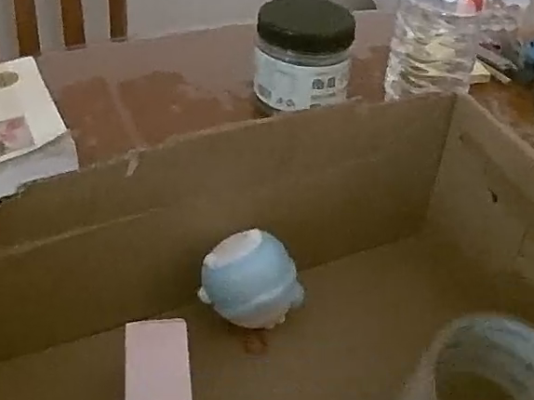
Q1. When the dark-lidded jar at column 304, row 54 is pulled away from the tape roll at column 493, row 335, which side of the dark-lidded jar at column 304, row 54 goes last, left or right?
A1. right

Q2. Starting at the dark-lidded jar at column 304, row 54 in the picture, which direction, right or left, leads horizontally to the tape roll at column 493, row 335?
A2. right

